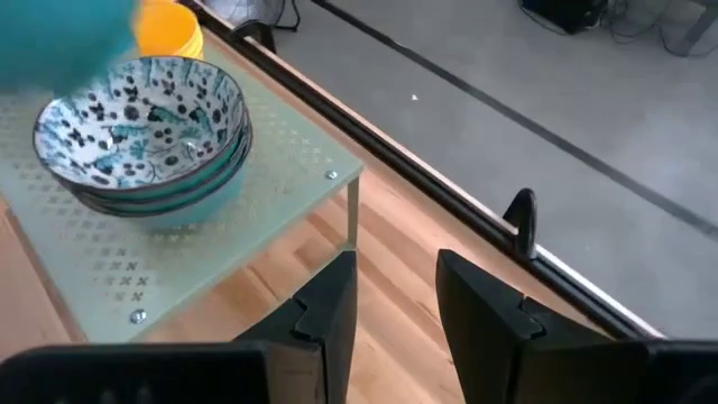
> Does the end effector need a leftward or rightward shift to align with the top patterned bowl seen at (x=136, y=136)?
left
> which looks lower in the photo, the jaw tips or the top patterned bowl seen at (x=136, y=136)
the jaw tips
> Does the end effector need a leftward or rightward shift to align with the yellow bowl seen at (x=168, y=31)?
left
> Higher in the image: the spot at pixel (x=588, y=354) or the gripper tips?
the gripper tips
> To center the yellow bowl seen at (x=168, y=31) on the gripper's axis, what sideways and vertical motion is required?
left 19.9 cm, up 8.8 cm
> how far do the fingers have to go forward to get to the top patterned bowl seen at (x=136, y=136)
16.0 cm
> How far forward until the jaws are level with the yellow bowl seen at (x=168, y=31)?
28.2 cm
